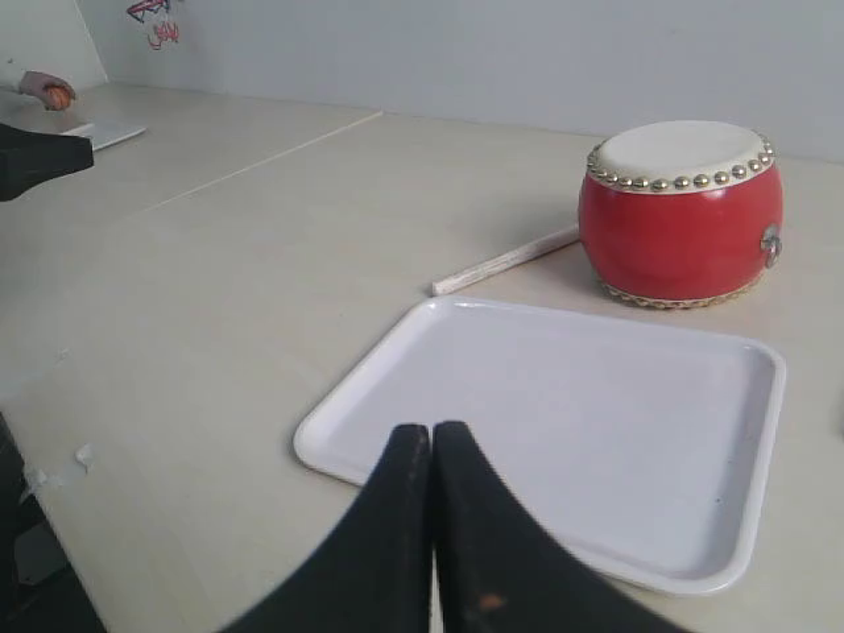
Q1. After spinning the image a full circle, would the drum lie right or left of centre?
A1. Right

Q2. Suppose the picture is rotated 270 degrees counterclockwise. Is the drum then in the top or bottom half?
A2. Bottom

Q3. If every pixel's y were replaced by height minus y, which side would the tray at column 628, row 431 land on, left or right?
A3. Right

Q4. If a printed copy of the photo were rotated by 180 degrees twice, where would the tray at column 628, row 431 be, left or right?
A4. Right

